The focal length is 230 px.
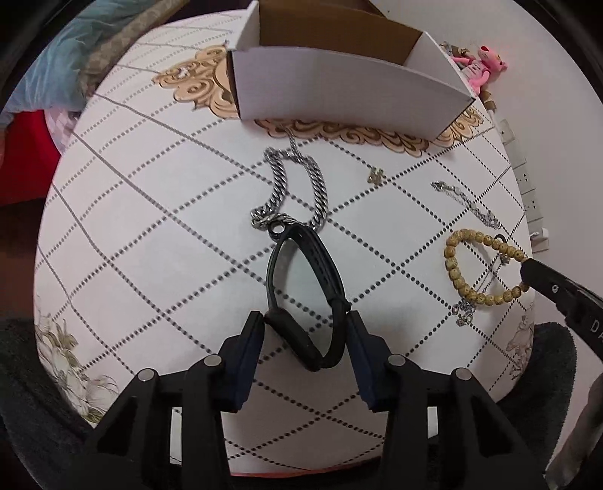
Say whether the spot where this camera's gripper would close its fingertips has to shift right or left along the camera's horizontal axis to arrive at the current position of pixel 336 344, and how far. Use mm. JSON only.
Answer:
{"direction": "right", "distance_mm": 18}

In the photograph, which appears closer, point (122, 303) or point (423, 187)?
point (122, 303)

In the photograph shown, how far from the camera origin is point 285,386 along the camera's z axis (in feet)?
0.427

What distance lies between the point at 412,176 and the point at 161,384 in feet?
0.684

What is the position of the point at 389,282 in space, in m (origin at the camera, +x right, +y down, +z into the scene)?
(0.059, 0.018, 0.149)

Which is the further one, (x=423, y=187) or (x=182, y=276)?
(x=423, y=187)

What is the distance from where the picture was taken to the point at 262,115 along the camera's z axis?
0.509ft

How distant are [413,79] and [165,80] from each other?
0.780 feet

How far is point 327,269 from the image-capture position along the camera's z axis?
13.3 cm

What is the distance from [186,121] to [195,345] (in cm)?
17.5

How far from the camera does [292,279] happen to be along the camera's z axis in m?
0.142

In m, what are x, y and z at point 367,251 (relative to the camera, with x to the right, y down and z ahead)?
(0.043, -0.003, 0.151)

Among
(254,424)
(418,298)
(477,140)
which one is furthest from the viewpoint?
(477,140)

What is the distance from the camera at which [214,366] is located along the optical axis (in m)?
0.073

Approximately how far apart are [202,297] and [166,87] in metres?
0.213

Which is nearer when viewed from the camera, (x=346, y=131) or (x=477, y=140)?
(x=346, y=131)

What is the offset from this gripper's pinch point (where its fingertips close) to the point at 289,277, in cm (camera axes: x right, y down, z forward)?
(-0.8, -2.1, 1.2)

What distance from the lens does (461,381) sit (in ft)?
0.198

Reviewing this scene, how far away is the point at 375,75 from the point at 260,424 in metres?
0.243

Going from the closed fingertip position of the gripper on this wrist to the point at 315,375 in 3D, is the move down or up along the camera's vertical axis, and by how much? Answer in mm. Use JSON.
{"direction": "down", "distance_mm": 42}

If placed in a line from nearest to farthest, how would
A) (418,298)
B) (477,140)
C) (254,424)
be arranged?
1. (254,424)
2. (418,298)
3. (477,140)

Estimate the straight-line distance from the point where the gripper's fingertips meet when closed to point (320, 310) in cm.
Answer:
1.5

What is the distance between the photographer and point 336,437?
0.127 metres

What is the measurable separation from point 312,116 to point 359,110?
3.7cm

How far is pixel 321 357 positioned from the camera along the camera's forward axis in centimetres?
12.3

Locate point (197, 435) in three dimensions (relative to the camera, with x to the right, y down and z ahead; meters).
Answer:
(-0.029, 0.049, 0.044)

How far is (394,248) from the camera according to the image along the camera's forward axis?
0.505ft
